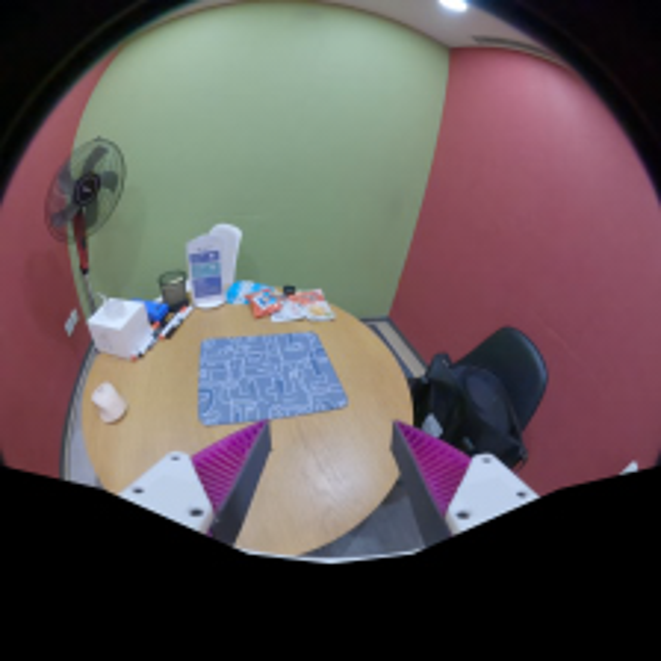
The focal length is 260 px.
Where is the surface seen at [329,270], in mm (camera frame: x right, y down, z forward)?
(-13, -400, 1702)

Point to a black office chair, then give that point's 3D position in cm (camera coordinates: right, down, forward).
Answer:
[523,364], at (66.9, 12.1, 70.3)

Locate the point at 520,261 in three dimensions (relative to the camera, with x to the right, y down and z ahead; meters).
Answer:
(0.939, -0.339, 0.984)

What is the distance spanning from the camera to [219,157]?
102.7 cm

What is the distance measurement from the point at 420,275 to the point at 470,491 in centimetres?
180.5

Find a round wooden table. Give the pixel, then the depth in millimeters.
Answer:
(311,458), 403 millimeters

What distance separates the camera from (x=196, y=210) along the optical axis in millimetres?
1158

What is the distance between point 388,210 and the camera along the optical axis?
1565 mm

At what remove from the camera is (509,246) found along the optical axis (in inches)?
40.84

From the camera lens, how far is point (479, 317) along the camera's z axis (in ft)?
4.23

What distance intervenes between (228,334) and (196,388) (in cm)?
18.8

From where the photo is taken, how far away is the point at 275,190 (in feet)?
4.14

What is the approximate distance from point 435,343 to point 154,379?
1.61 meters

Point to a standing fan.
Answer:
(90, 193)

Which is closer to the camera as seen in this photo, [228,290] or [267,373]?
[267,373]

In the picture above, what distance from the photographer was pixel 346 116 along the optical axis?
3.546 feet

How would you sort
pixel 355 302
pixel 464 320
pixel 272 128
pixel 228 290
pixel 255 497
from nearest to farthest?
pixel 255 497
pixel 228 290
pixel 272 128
pixel 464 320
pixel 355 302

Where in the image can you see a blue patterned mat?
(272,376)

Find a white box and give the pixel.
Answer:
[119,326]

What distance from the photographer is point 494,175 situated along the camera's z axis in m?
1.00

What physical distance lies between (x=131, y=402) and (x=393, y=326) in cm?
192.8

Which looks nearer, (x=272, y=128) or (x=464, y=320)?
(x=272, y=128)
